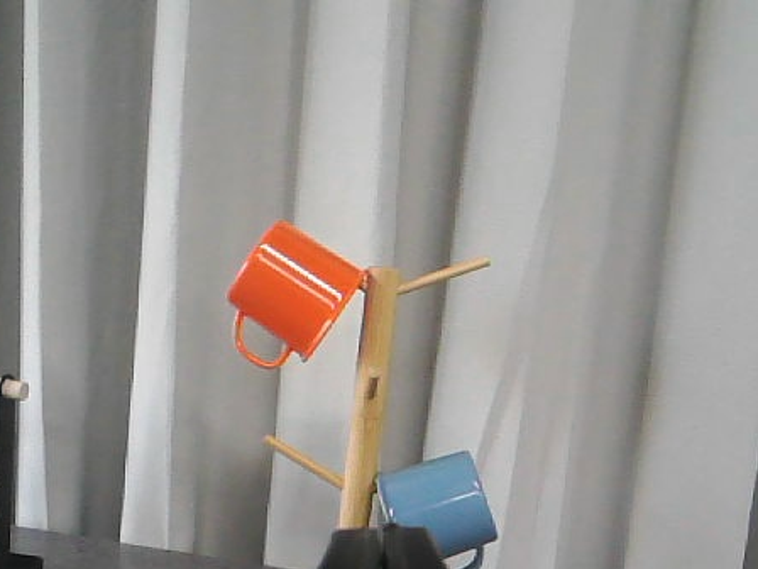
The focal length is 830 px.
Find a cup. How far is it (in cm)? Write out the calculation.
Pixel: (293, 287)
Opposite edges: (240, 270), (328, 330)
Span in pixels = √((328 − 240)² + (330 − 270)²) = 107 px
Physical span ≈ 6.8 cm
Depth = focal length × physical span ÷ span in pixels = 830 × 6.8 ÷ 107 = 52.7 cm
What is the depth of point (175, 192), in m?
0.69
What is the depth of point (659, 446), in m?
0.69
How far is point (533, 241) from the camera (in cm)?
65.6
